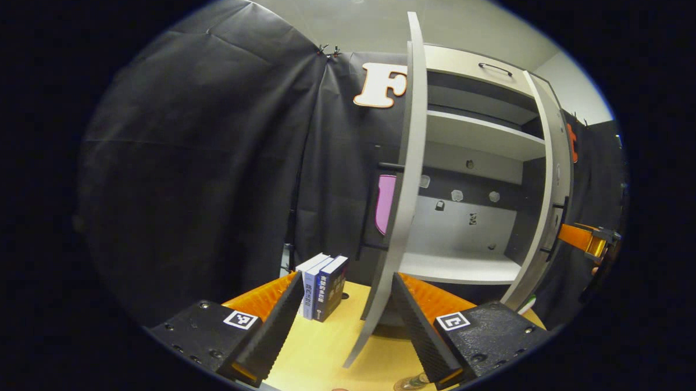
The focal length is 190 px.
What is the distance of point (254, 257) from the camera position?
24.04 inches

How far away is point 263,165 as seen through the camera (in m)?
0.594

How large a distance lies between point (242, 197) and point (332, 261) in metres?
0.379

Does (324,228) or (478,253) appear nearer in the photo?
(478,253)

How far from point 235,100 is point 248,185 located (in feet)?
1.047

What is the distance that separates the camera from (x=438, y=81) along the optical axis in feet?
1.318

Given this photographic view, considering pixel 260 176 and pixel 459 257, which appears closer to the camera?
pixel 459 257

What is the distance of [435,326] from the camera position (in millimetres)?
62

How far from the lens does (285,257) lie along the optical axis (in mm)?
744

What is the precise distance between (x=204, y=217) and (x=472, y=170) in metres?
0.897

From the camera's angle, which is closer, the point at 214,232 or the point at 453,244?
the point at 214,232

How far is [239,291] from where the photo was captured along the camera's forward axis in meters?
0.554

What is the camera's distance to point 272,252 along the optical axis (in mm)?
665

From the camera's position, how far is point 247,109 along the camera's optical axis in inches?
18.39

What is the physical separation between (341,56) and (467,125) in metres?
0.820

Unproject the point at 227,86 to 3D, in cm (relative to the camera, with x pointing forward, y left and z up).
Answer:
(37.4, 36.4, 36.9)

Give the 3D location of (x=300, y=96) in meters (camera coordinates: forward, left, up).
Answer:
(0.653, 0.199, 0.465)

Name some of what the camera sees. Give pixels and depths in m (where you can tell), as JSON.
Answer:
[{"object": "grey cabinet", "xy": [473, 139], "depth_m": 0.470}, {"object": "bottle", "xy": [411, 382]}, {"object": "wooden table", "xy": [316, 354]}]
